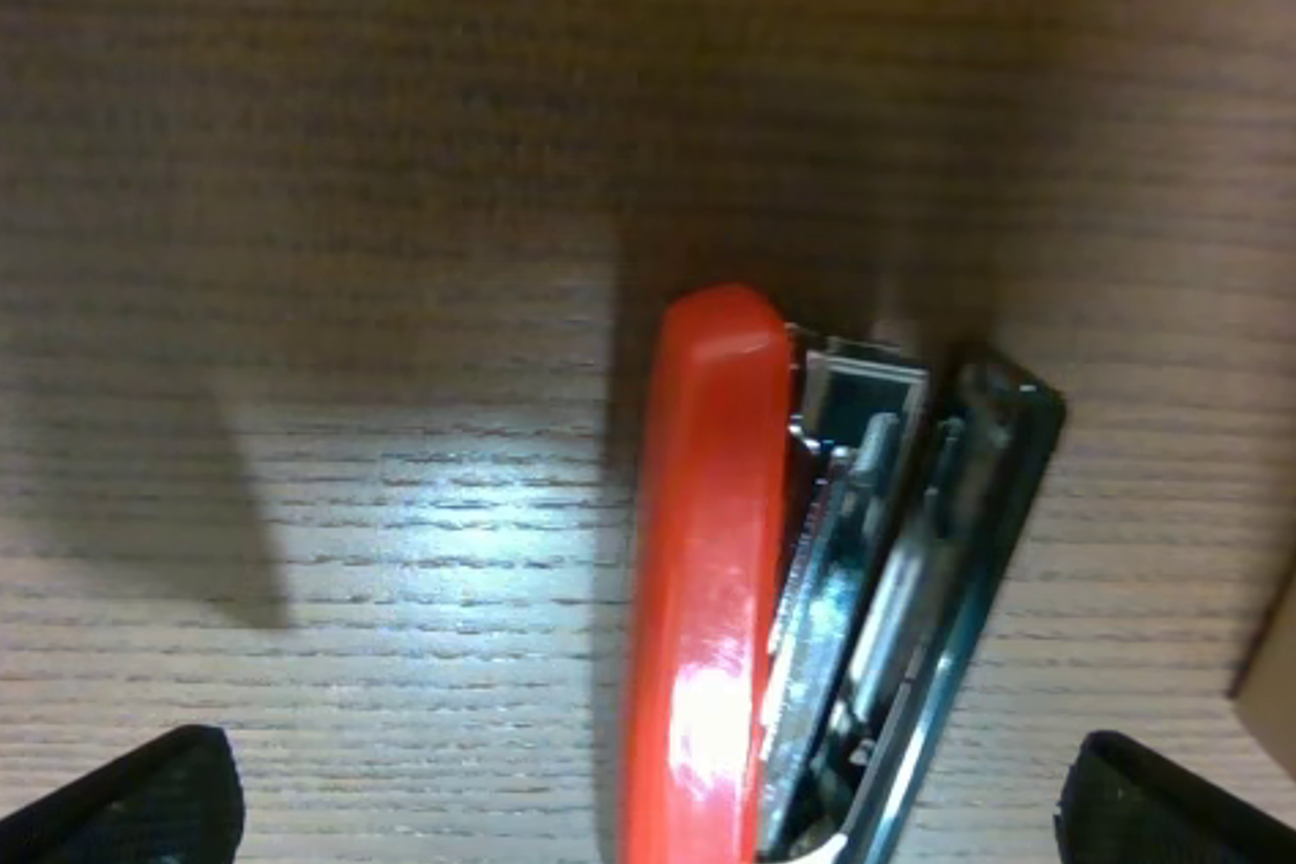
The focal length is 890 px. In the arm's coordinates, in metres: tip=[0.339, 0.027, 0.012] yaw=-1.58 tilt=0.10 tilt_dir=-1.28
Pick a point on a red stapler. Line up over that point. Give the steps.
Red stapler: at (840, 477)
Going straight down, the gripper lands at: (634, 778)
Error right in the picture ≈ 0.022 m
Error up in the picture ≈ 0.030 m
Picture right, in the arm's axes = (cos(yaw), sin(yaw)) = (cos(-1.58), sin(-1.58)) = (-0.009, -1.000)
Picture up, in the arm's axes = (-sin(yaw), cos(yaw)) = (1.000, -0.009)
Move = error right × picture right + error up × picture up = 0.022 × (-0.009, -1.000) + 0.030 × (1.000, -0.009) = (0.030, -0.022) m
Target = tip + move = (0.339, 0.027) + (0.030, -0.022) = (0.369, 0.005) m
Distance to move = √(0.030² + (-0.022)²) = 0.037 m
Lined up to begin with (within 0.02 m)? 0.037 ≥ 0.02, so no
